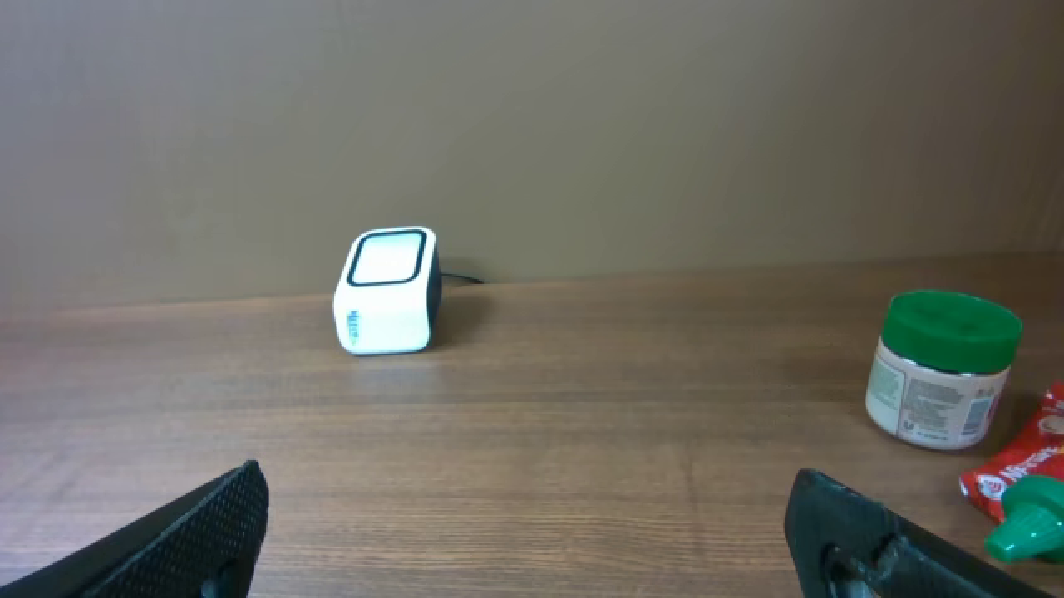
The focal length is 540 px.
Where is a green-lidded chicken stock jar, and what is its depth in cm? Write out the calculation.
Pixel: (951, 333)
Endpoints: (917, 445), (962, 295)
Apparent span = √((962 - 917)² + (445 - 295)²) = 157 px
Real span ≈ 10.2 cm
Distance from the camera = focal length · real span / apparent span = 540 · 10.2 / 157 = 35.1 cm
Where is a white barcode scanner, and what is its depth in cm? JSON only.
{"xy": [386, 299], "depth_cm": 50.0}
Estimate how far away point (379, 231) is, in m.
0.574
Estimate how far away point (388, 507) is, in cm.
34.4
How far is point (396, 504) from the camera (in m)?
0.347
